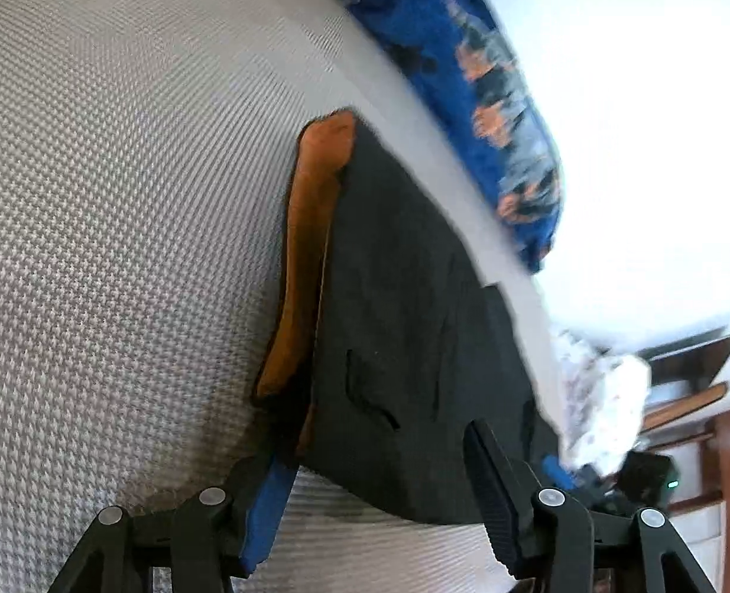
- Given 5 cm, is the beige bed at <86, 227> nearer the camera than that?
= no
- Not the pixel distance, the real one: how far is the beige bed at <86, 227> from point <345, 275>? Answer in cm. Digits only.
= 10.4
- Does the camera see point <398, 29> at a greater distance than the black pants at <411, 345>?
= yes
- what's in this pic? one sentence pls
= A wrist-camera view of dark folded fabric with an orange-brown inside lying on a beige textured surface, with black gripper fingers along the bottom and a blue patterned cloth behind.
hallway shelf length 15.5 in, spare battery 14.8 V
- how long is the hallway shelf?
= The hallway shelf is 15.5 in long.
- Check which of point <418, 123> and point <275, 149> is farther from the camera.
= point <418, 123>
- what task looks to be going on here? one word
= Folding
